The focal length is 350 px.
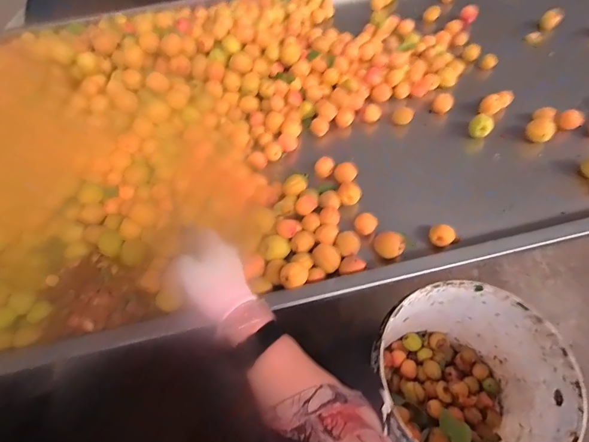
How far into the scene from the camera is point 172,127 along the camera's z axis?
74.2 cm

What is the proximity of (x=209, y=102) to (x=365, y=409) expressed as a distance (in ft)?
2.156

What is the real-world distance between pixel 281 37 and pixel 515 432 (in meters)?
0.968

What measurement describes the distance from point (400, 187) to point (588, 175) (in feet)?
1.150

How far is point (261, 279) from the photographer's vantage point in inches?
23.08

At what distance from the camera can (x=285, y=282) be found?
0.553 m

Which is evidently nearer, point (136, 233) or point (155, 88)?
point (136, 233)

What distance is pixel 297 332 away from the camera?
850 millimetres

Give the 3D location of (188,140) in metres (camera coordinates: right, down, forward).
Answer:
(-0.224, -0.171, 0.739)

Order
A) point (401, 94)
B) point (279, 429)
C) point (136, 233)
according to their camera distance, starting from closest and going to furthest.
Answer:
point (279, 429)
point (136, 233)
point (401, 94)

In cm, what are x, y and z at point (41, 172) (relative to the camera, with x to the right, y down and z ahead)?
(-50.6, -9.7, 69.5)

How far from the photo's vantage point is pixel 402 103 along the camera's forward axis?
83.1 cm

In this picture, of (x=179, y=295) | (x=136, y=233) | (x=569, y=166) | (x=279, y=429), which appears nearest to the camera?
(x=279, y=429)

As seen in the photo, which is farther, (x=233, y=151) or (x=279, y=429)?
(x=233, y=151)

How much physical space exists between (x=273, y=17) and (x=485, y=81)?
0.559 m

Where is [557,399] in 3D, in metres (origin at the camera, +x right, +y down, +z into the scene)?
(0.427, 0.290, 0.565)

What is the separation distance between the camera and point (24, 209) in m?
0.672

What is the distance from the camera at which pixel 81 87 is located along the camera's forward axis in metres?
0.736

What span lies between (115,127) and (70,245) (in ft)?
0.836

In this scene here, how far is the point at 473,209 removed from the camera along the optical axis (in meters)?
0.668

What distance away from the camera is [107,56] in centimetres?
75.5

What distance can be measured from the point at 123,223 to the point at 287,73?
1.585 ft
